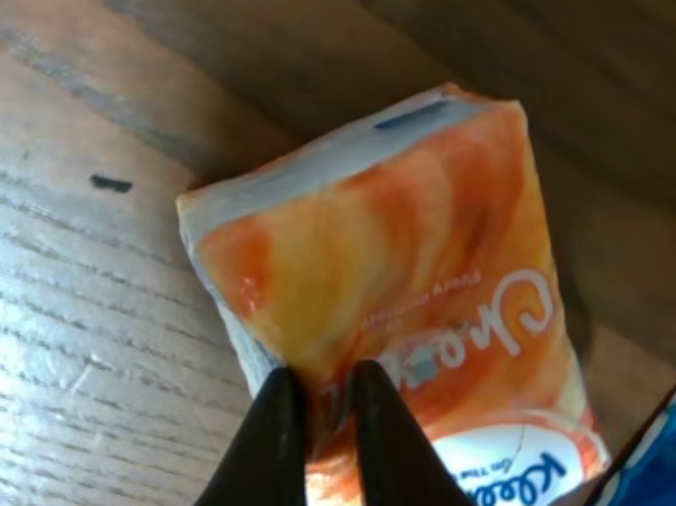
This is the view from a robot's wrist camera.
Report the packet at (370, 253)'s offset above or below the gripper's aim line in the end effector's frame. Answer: Up: 2.6 cm.
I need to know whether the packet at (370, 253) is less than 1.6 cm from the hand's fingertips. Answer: No.
